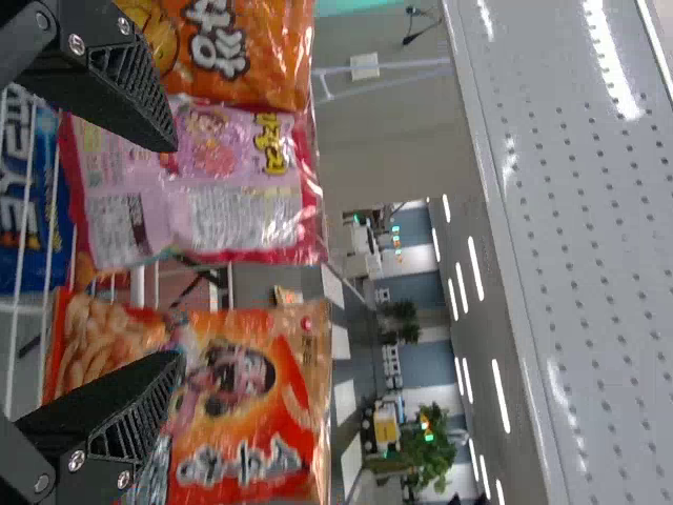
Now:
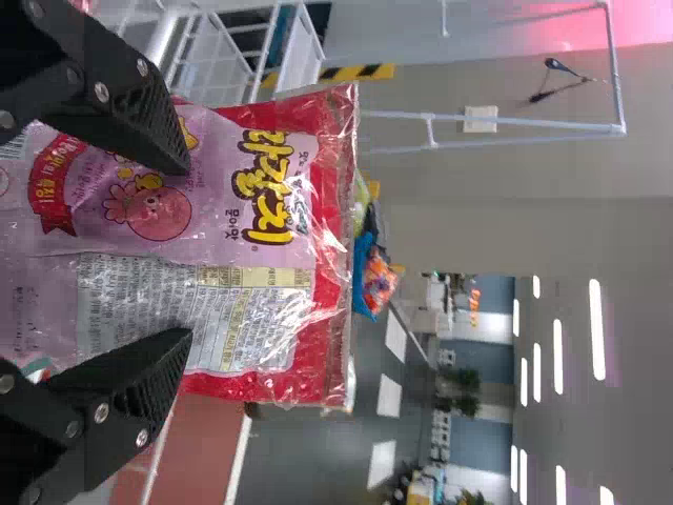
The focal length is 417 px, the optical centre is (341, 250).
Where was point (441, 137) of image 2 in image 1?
[334, 88]
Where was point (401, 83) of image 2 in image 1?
hidden
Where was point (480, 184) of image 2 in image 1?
[375, 124]
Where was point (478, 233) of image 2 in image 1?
[383, 167]
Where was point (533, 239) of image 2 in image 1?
[429, 164]
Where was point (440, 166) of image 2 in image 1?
[339, 115]
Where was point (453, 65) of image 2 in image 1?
[332, 20]
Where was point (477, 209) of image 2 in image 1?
[378, 147]
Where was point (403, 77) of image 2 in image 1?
hidden
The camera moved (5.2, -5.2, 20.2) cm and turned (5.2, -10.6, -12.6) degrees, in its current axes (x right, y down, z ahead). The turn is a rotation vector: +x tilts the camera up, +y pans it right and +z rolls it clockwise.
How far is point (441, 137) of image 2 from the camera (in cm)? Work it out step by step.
In image 1: (334, 88)
Lens distortion: small
With the camera's turn undone = (334, 88) rotated by (-5.2, 10.6, 12.6) degrees = (442, 138)
Parallax in x = 442 - 441 = 1 px, too small to triangulate
Depth ≈ 156.8 cm
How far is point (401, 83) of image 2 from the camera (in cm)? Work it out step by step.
In image 1: hidden, so can't triangulate
Depth ≈ 178.8 cm
